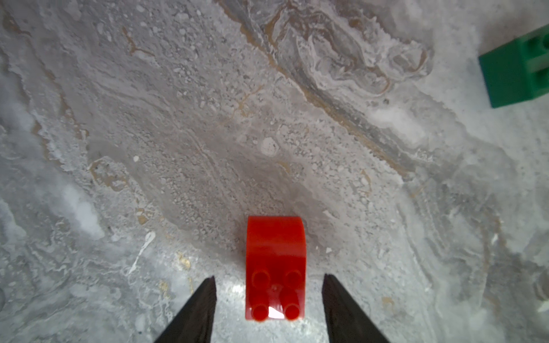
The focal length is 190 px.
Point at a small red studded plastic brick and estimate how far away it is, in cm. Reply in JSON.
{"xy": [275, 243], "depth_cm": 9.5}
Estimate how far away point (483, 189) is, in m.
0.12
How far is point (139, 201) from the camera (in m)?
0.11
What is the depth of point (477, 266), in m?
0.12
